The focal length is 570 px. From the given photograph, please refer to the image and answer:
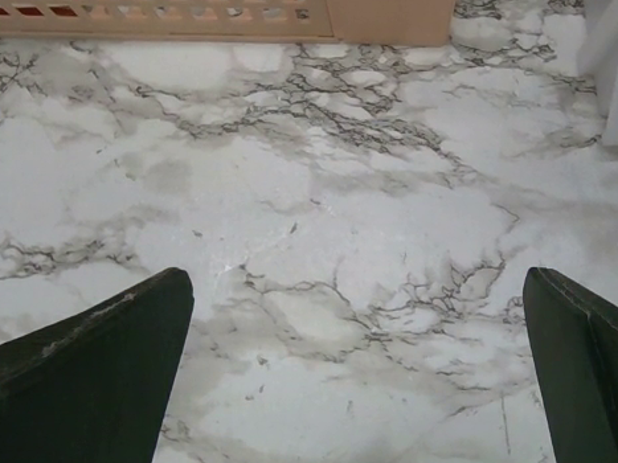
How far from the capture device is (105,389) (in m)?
0.109

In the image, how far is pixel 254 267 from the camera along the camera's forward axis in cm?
33.2

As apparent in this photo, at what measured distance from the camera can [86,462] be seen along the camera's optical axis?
0.336ft

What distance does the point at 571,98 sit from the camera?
1.051ft

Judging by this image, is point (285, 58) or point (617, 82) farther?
point (285, 58)

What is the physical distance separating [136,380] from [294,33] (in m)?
0.271

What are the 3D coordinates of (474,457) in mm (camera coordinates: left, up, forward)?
(-87, -119, 297)

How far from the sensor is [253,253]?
0.334 metres

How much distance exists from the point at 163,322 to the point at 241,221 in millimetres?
204

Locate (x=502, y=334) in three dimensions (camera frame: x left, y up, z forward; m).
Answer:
(-0.106, -0.056, 0.305)

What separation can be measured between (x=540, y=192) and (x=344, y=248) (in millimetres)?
117

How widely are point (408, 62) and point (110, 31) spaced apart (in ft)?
0.601

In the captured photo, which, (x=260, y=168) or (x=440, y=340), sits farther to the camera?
(x=260, y=168)

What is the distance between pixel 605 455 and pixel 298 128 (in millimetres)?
274

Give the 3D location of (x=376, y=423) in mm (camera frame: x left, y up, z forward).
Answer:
(-37, -103, 308)

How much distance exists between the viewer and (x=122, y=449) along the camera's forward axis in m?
0.116

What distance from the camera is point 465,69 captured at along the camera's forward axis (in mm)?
333

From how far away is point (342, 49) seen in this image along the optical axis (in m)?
0.347

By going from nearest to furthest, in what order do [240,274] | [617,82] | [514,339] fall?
[617,82], [514,339], [240,274]

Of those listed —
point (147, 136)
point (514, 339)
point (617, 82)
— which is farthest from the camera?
point (147, 136)

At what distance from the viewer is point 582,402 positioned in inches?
4.07

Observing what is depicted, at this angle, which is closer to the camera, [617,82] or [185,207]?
[617,82]

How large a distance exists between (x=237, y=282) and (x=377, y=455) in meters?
0.121
